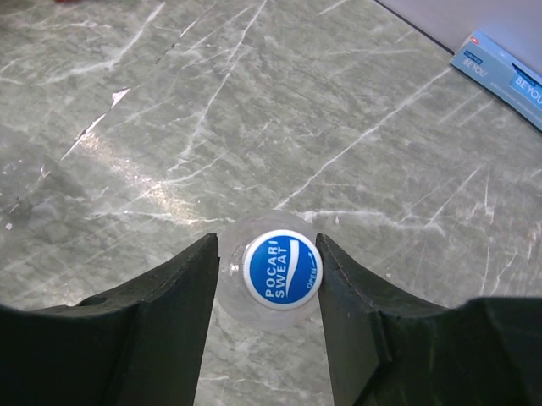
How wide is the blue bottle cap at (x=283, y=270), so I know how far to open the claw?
Roughly 1.1 inches.
